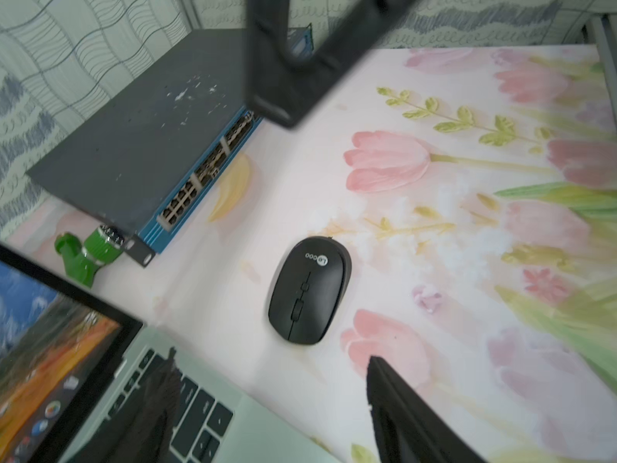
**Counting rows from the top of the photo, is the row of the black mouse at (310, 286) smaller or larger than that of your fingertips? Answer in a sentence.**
The row number is smaller for the black mouse at (310, 286).

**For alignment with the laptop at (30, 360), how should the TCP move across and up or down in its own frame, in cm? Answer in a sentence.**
It's 18.5 cm left and 8.7 cm down.

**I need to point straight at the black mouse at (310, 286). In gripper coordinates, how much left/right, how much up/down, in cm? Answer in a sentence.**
Move 3.2 cm right and 5.8 cm down.

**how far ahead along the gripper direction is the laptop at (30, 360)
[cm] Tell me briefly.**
About 7.0 cm.

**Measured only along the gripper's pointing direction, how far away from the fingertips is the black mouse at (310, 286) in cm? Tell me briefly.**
Approx. 11.6 cm.

